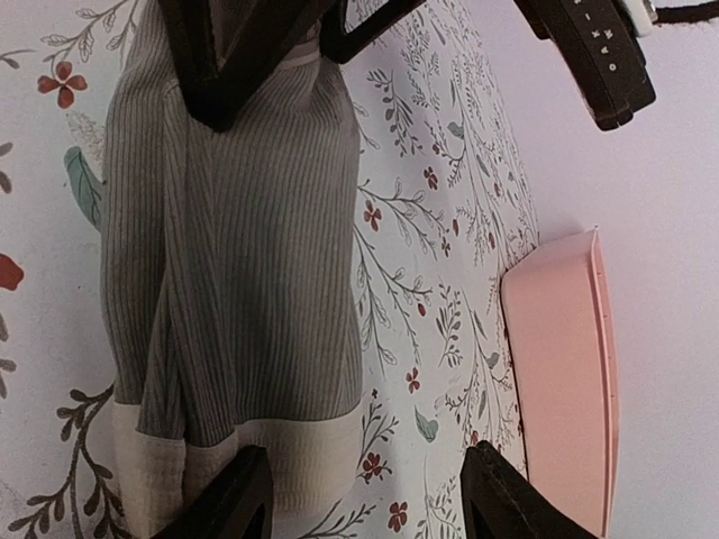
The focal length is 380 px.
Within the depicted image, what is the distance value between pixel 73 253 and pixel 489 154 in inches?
14.70

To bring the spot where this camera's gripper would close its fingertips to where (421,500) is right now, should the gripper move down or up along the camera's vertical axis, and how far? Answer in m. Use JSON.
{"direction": "down", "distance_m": 0.068}

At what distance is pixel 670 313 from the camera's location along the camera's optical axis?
396 mm

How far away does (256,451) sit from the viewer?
0.288 feet

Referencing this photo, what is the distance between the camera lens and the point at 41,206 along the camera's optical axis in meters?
0.071

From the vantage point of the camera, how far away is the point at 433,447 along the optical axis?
0.616 feet

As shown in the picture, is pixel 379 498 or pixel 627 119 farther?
pixel 379 498

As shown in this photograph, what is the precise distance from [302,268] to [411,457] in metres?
0.120

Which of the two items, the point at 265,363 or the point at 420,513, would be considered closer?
the point at 265,363

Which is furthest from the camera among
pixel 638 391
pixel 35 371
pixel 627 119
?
pixel 638 391

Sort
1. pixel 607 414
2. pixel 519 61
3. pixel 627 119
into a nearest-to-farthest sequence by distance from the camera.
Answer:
1. pixel 627 119
2. pixel 607 414
3. pixel 519 61

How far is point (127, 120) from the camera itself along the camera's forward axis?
0.286ft

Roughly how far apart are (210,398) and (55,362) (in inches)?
1.58

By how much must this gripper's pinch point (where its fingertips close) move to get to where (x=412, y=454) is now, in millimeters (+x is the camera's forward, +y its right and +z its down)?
(79, 24, 40)

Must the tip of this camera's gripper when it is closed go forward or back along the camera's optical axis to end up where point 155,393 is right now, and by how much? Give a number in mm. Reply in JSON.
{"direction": "back", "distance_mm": 19}

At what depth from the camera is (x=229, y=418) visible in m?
0.088

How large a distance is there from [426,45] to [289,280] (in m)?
0.289

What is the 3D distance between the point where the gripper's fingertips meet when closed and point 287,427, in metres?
0.024

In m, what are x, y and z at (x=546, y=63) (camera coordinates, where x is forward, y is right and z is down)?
(0.457, 0.269, -0.295)

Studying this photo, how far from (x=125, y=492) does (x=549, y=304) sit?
288 mm

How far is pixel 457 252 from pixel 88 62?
0.230 m

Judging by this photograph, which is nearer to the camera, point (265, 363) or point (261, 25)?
point (261, 25)

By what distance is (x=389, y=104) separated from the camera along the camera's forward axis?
218 mm

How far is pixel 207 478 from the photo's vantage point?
7.8 cm

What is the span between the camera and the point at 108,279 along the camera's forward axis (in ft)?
0.263

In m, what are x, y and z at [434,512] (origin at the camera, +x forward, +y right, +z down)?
(0.178, 0.040, 0.135)

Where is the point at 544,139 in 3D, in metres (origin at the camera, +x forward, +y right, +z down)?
(0.480, 0.259, -0.180)
